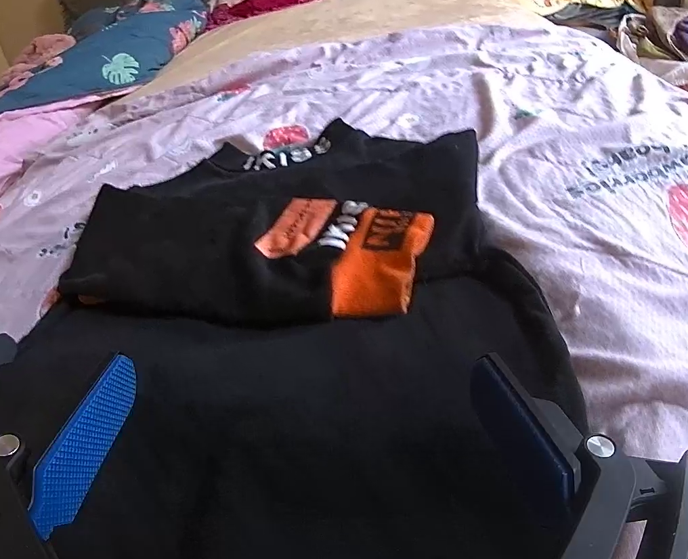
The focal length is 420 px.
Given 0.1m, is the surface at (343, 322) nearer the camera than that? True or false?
false
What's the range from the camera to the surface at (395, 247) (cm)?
27.3cm
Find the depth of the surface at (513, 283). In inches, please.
9.4in
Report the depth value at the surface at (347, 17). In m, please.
1.010m
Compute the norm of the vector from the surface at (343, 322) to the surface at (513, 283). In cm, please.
10.7cm
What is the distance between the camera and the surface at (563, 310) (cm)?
22.6cm
